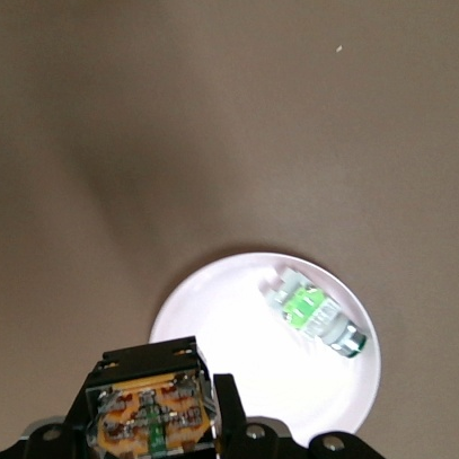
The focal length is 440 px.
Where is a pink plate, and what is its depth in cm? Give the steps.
Location: (249, 342)
Opposite edges: (195, 273), (371, 406)
Span in pixels = sqrt((371 - 195)^2 + (406 - 273)^2) = 221 px
Physical span ≈ 17.7 cm
Distance from the camera = focal length * physical span / span in pixels = 440 * 17.7 / 221 = 35.2 cm
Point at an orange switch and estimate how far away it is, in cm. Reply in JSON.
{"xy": [150, 413], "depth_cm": 12.0}
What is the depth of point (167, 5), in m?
0.346
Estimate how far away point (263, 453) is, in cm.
10.6
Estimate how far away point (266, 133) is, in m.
0.350
